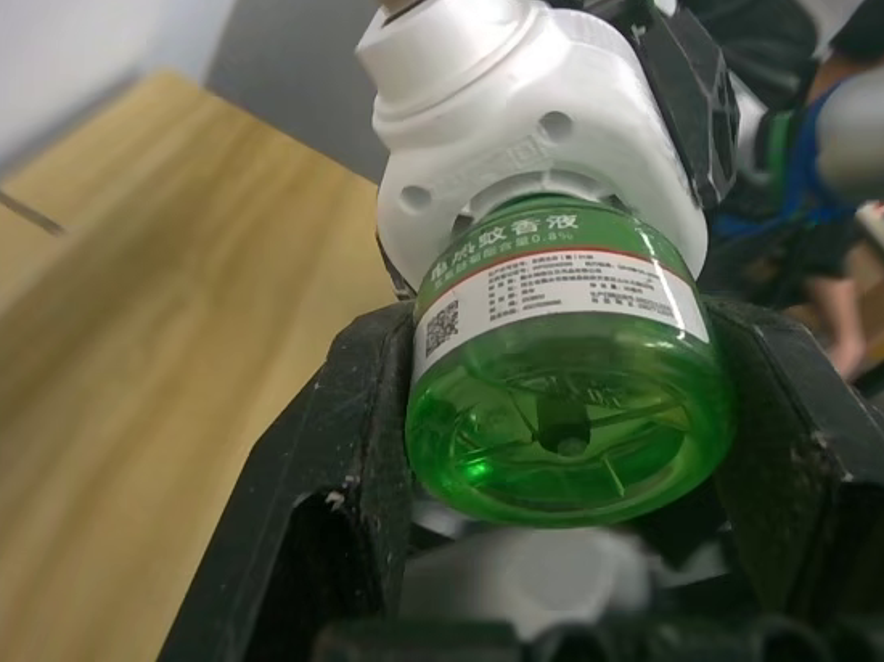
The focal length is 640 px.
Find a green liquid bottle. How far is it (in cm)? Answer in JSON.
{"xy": [572, 397], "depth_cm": 7.4}
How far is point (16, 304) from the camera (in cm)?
32.6
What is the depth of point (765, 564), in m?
0.07
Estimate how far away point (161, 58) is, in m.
0.56
